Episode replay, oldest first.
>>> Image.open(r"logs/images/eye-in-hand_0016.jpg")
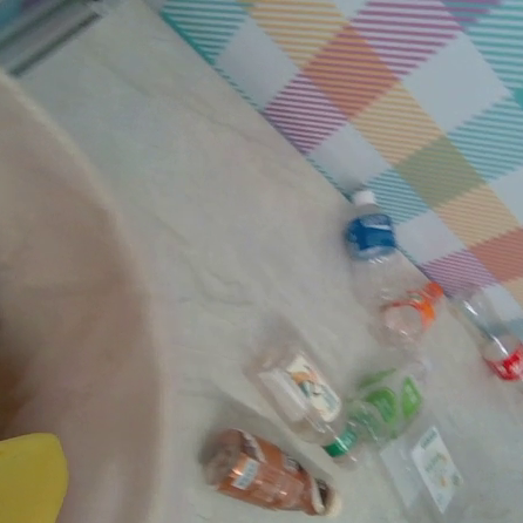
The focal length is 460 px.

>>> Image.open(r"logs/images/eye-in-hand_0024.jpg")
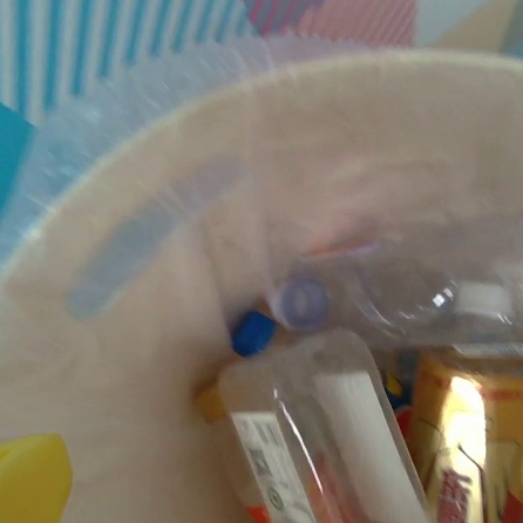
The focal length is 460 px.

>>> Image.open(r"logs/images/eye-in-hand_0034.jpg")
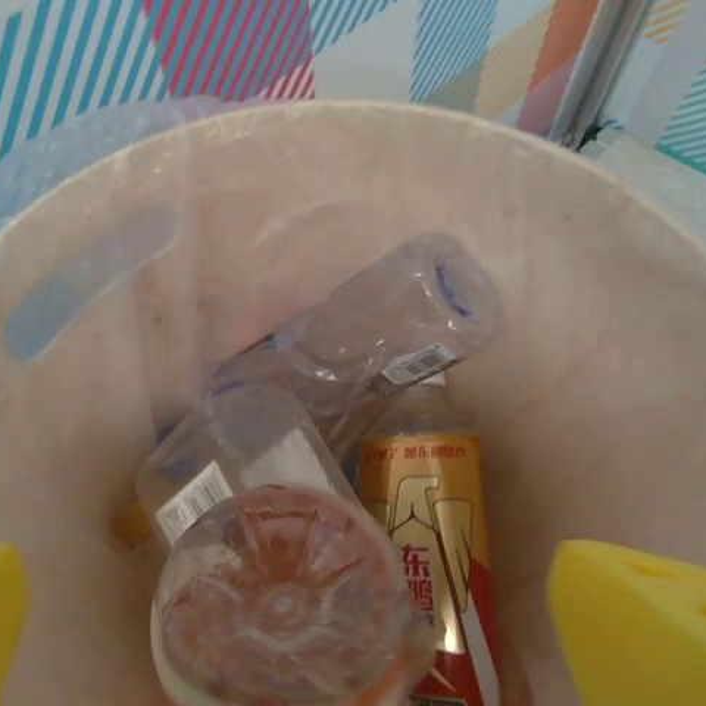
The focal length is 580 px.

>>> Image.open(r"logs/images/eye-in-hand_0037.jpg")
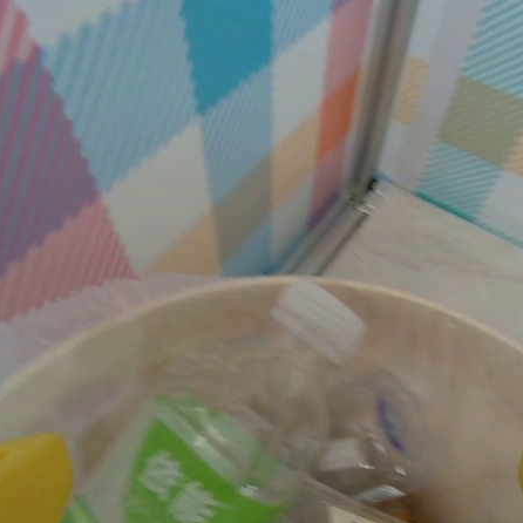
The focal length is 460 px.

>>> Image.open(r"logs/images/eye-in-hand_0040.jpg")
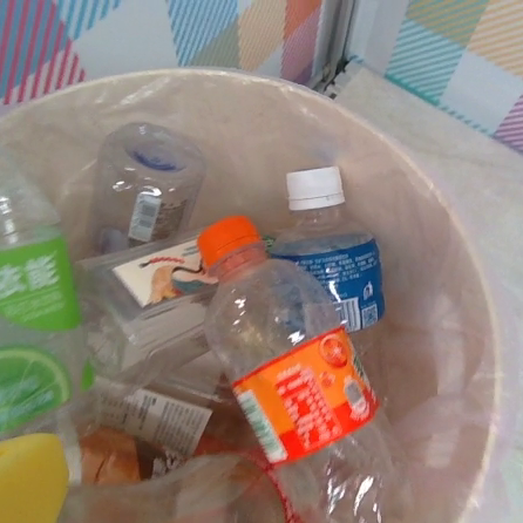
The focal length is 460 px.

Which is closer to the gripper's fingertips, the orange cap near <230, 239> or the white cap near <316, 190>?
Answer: Looking at the orange cap near <230, 239> and the white cap near <316, 190>, the one closer to the robot's fingers is the orange cap.
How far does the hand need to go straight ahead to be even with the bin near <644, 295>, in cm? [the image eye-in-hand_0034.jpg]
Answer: In the gripper's forward direction, the gap from the tips to the bin near <644, 295> measures 11.2 centimetres.
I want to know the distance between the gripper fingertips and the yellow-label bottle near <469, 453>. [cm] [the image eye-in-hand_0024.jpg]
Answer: Measured from the fingertips, the yellow-label bottle near <469, 453> is 17.0 centimetres away.
